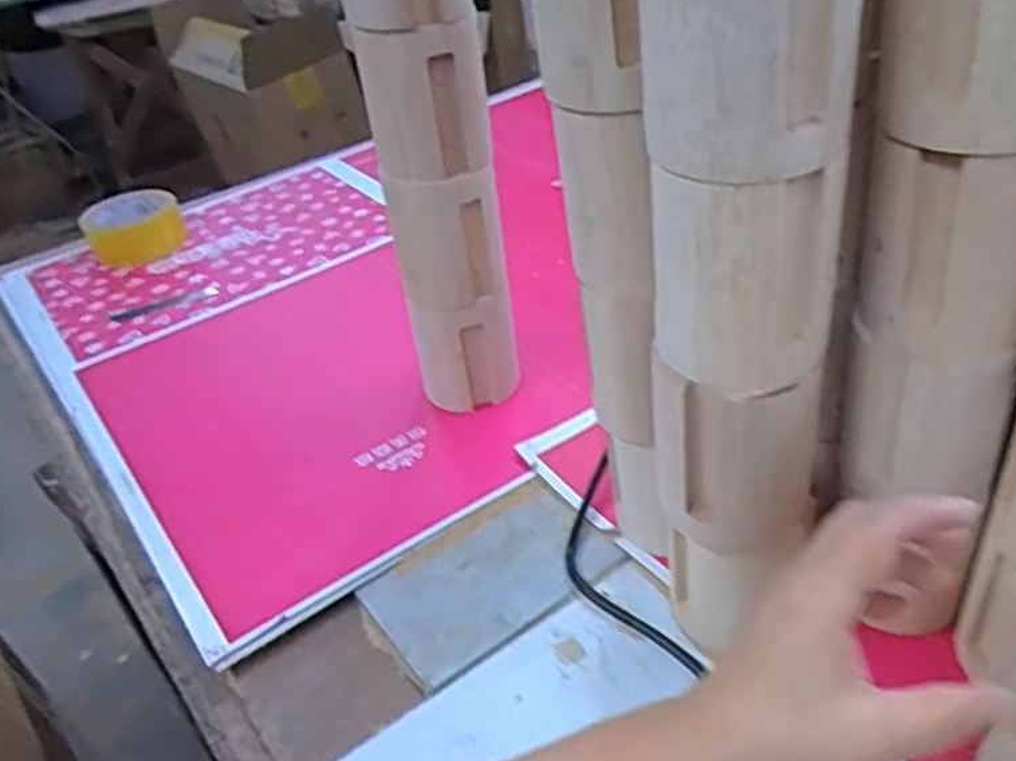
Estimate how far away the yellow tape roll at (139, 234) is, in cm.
99.1
